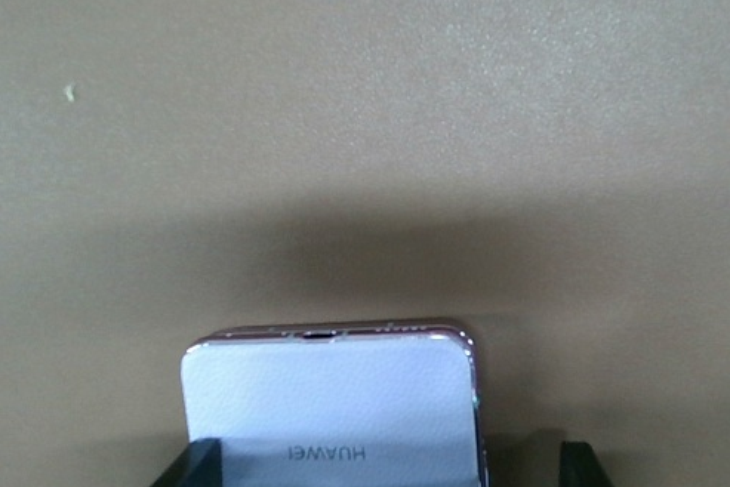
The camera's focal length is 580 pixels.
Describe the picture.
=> A pale lilac-white HUAWEI phone with a textured back lies on a plain brownish surface, partly cut off by the bottom edge, with dark gripper tips at the bottom of the view.
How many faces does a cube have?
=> A cube has six faces.
Where does the pale lilac phone @ <332, 446> sit relative to the end effector, in its frame, along all three axes?
=> left 1.3cm / up 1.3cm / back 2.2cm
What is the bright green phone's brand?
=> The phone is pale lilac-white, not bright green, and it is marked HUAWEI.
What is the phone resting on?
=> A plain brownish surface.
